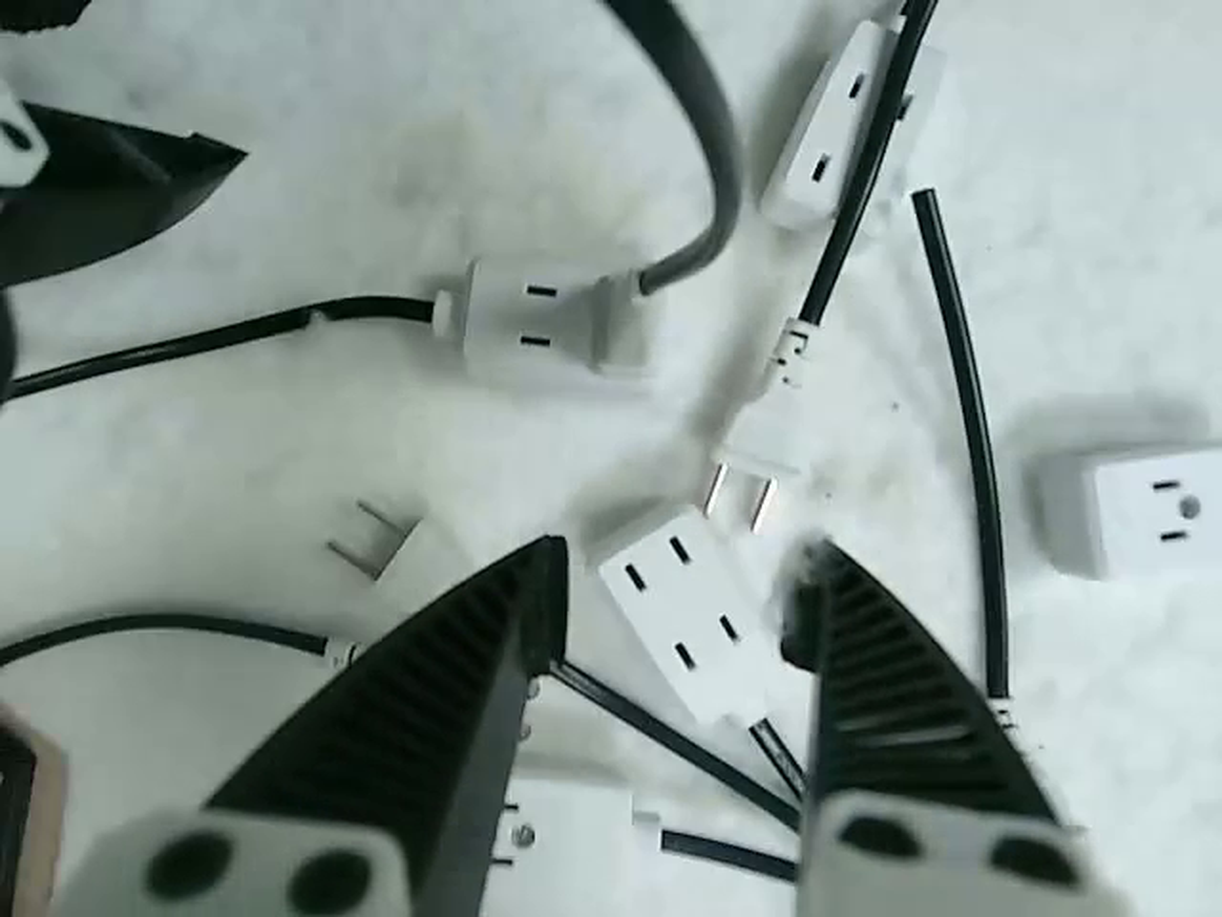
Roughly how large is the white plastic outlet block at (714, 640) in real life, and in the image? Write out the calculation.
Actual span ≈ 5.5 cm
Edge pixels: (637, 523), (763, 714)
Span in the image = √((763 − 637)² + (714 − 523)²) = 229 px
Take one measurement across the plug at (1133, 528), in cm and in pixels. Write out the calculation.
Actual span ≈ 2.8 cm
Edge pixels: (1127, 451), (1137, 573)
Span in the image = √((1137 − 1127)² + (573 − 451)²) = 122 px
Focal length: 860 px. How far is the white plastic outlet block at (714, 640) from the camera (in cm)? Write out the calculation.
Depth = focal length × actual span ÷ span in the image = 860 × 5.5 ÷ 229 = 20.7 cm
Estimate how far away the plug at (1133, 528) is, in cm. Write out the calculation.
Depth = focal length × actual span ÷ span in the image = 860 × 2.8 ÷ 122 = 19.7 cm
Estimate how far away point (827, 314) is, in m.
0.212
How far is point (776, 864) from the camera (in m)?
0.206
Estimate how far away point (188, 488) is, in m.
0.206
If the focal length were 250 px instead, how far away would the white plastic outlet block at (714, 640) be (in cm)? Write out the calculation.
Depth = focal length × actual span ÷ span in the image = 250 × 5.5 ÷ 229 = 6.0 cm
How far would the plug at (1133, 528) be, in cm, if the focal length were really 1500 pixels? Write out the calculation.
Depth = focal length × actual span ÷ span in the image = 1500 × 2.8 ÷ 122 = 34.4 cm
